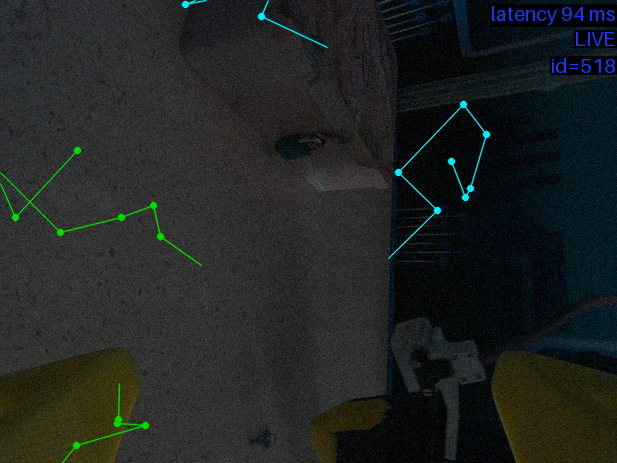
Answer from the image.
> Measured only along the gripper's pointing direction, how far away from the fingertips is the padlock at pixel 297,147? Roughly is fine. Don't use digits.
Ten inches
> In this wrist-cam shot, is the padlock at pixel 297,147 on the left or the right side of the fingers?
Left
